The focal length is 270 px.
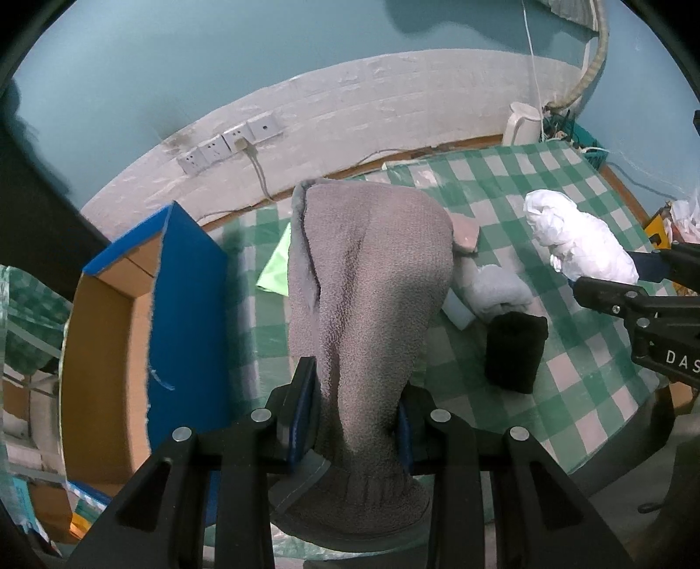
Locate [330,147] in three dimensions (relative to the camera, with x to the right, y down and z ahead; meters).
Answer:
(-0.059, -0.482, 0.788)

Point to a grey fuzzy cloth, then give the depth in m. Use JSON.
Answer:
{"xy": [372, 271], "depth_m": 0.130}

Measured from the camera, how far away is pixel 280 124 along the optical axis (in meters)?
0.671

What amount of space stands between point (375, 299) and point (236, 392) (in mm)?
198

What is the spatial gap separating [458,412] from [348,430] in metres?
0.158

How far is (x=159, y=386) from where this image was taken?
149 mm

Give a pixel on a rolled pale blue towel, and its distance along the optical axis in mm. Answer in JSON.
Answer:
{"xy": [498, 289], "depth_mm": 216}

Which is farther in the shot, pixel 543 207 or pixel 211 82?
pixel 211 82

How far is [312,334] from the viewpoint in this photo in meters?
0.125

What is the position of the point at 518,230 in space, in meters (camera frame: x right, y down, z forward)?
(0.211, -0.080, 0.279)

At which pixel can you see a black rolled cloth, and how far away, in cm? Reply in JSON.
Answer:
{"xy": [516, 350], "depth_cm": 18.1}

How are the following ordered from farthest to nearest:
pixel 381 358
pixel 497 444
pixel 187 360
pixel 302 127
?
1. pixel 302 127
2. pixel 187 360
3. pixel 381 358
4. pixel 497 444

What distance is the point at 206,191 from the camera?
0.791 m

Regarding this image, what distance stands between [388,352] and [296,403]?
0.040m

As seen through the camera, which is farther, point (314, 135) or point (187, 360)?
point (314, 135)

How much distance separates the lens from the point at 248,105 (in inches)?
23.02

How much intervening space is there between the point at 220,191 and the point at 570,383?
3.322 ft

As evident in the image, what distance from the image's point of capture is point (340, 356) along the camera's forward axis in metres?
0.110

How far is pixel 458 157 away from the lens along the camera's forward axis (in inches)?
12.48

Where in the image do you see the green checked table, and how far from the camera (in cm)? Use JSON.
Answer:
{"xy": [569, 376], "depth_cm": 18.6}

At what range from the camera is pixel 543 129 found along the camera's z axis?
0.628m
